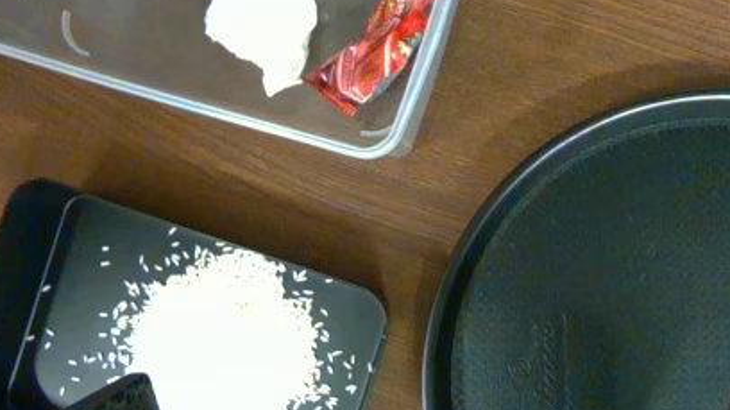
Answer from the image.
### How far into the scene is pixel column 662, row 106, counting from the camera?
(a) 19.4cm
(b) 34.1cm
b

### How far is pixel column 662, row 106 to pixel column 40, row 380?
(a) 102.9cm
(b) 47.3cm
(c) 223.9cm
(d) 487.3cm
b

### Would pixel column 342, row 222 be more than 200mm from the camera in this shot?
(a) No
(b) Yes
b

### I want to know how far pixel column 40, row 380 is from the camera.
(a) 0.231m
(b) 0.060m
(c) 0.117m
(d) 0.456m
d

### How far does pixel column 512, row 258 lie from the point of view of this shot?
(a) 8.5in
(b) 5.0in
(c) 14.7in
c

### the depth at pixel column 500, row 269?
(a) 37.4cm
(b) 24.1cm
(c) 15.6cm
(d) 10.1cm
a

